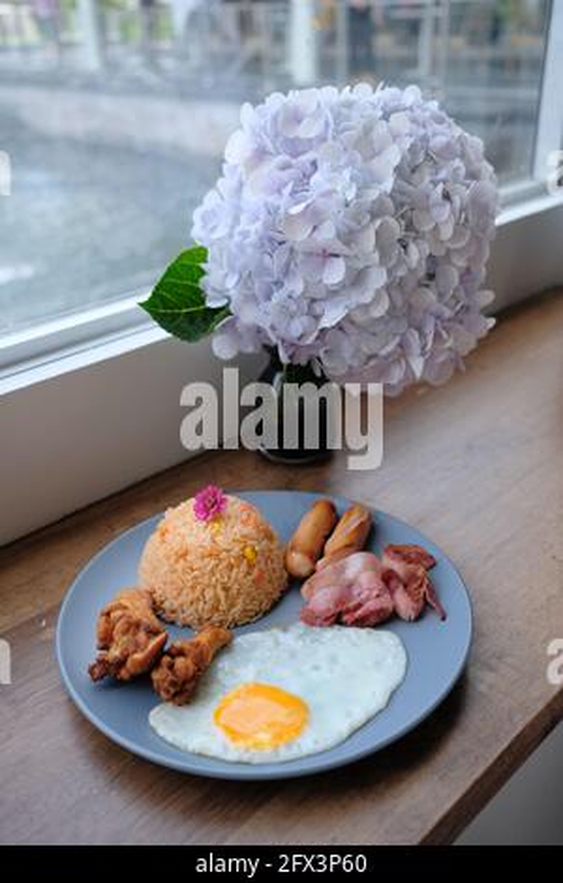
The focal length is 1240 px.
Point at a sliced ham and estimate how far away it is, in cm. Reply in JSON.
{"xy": [370, 588], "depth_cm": 80.0}
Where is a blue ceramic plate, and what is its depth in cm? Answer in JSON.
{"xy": [139, 697], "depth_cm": 73.9}
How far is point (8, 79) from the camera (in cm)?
87.9
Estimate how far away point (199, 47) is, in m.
1.033
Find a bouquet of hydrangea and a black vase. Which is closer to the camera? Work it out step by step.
Bouquet of hydrangea: at (342, 239), depth ≈ 80.5 cm
Black vase: at (297, 414), depth ≈ 97.8 cm
Compare the depths: 80.5 < 97.8
Answer: bouquet of hydrangea
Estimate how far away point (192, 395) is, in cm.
100.1
